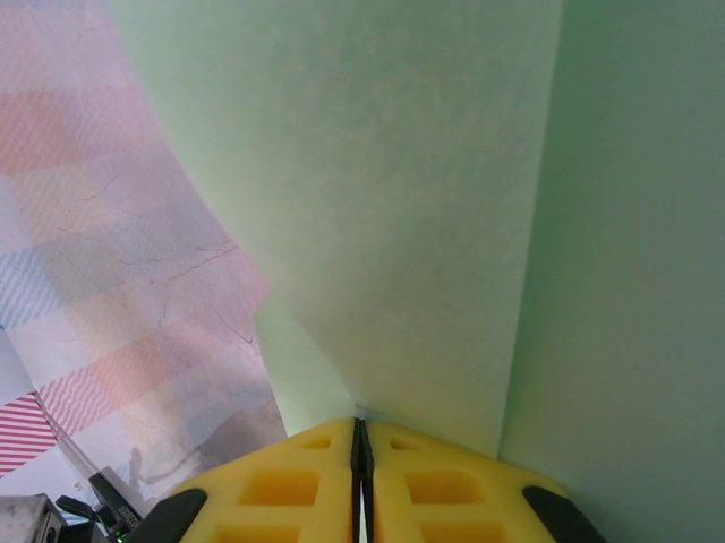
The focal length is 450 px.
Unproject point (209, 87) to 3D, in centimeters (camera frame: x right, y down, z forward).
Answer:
(-2.7, -3.3, 7.9)

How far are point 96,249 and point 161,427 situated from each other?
8.9 centimetres

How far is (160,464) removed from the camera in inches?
9.19

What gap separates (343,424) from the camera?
0.276 feet

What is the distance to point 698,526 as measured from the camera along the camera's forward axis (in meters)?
0.054

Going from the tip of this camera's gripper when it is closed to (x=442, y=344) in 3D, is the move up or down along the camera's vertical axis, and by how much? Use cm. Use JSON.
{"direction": "up", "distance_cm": 2.4}

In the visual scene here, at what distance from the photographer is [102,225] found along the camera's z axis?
0.150 meters

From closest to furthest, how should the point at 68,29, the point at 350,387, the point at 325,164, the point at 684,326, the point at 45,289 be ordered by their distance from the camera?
the point at 684,326 → the point at 325,164 → the point at 350,387 → the point at 68,29 → the point at 45,289

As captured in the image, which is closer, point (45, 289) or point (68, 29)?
point (68, 29)

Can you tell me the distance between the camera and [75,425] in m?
0.401

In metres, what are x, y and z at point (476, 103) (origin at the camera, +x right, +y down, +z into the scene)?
(0.014, -0.019, 0.050)

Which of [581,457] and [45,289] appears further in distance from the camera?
[45,289]

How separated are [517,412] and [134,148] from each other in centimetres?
10.7

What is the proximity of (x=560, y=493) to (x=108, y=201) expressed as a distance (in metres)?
0.142

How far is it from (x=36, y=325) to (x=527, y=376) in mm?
373

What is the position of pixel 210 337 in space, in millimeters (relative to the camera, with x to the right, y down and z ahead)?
(-42, 19, 127)

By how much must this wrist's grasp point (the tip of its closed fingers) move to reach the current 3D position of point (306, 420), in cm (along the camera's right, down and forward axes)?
(-1.4, 0.0, 1.3)

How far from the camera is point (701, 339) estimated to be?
46mm

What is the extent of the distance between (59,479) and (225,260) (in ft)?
2.214

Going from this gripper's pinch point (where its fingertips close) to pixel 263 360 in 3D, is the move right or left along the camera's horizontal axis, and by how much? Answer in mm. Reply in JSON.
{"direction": "left", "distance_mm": 24}

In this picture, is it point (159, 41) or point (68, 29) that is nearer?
point (159, 41)

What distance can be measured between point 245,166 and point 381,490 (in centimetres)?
5.9

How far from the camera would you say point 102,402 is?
0.272 metres

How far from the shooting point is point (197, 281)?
11.8 centimetres

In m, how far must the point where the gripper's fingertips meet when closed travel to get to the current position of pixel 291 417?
0.025

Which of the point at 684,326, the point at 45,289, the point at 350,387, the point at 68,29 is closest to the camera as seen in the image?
the point at 684,326

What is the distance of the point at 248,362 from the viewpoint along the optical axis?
117 millimetres
